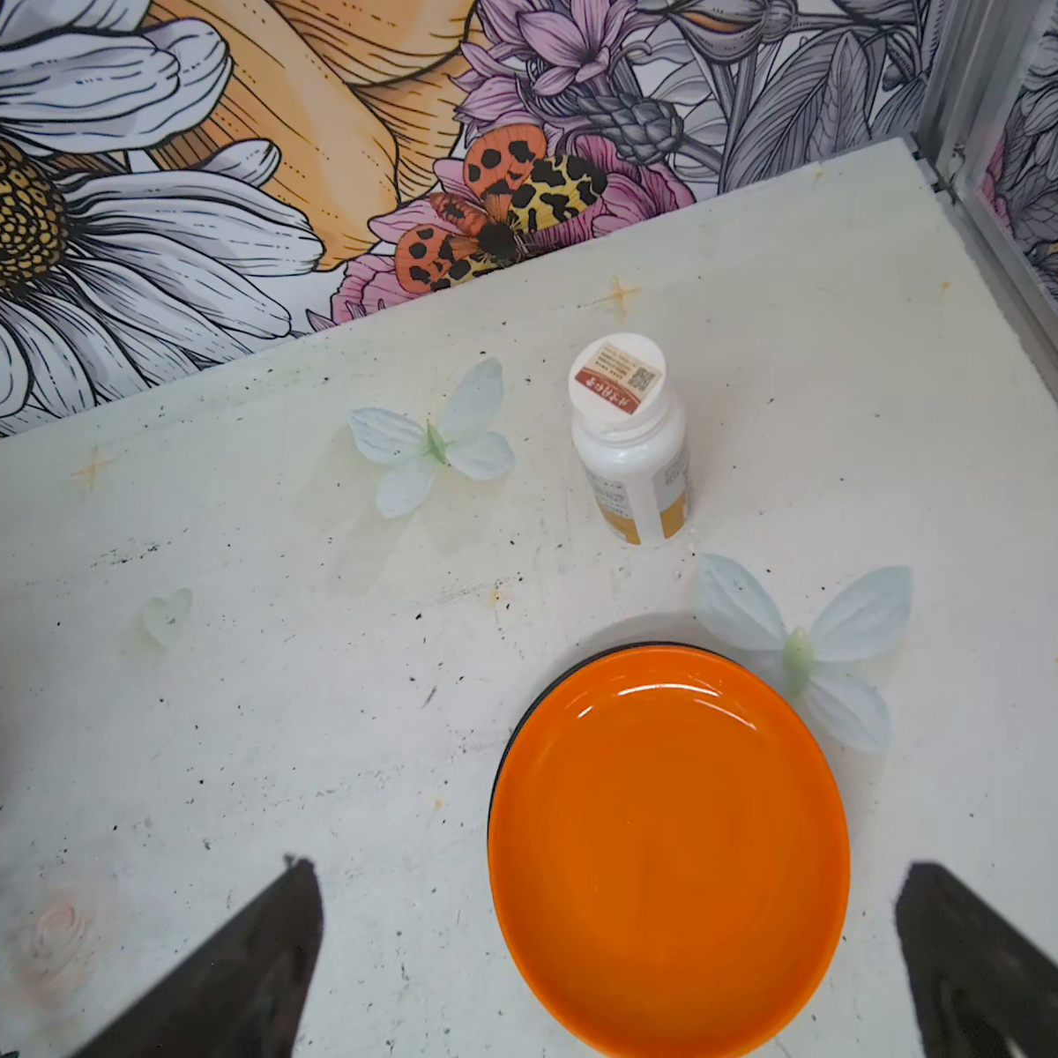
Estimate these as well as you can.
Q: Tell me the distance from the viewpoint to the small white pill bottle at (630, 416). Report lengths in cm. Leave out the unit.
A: 22.3
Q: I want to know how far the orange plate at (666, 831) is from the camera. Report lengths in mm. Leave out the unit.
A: 268
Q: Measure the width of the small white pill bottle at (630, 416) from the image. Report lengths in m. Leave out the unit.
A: 0.046
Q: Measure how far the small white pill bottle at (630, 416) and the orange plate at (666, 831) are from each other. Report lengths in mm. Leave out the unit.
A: 172
